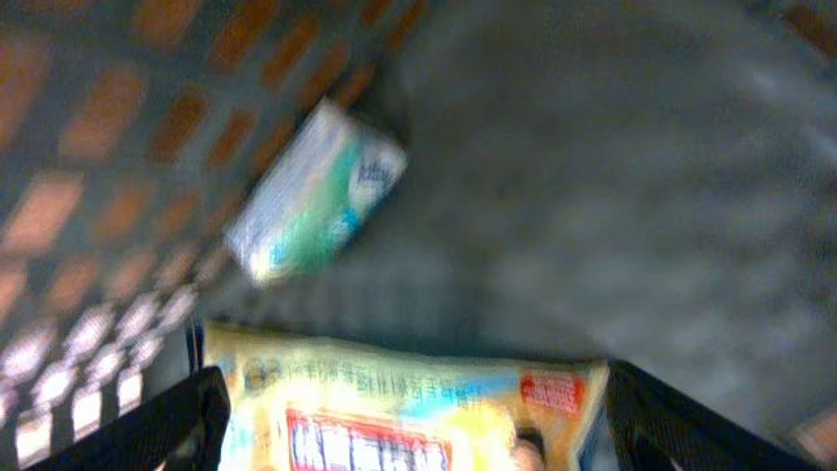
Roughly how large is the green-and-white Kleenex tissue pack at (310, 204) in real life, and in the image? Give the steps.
True size ≈ 7.9 cm
Edge pixels: (253, 280), (369, 127)
Size in the image = √((369 − 253)² + (280 − 127)²) = 192 px
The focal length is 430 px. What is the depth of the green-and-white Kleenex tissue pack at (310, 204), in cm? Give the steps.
Distance = focal length × true size / size in the image = 430 × 7.9 / 192 = 17.7 cm
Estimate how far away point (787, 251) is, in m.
0.174
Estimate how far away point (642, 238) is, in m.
0.189
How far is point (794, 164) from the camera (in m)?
0.169
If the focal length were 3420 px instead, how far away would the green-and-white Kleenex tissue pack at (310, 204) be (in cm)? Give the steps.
Distance = focal length × true size / size in the image = 3420 × 7.9 / 192 = 140.7 cm
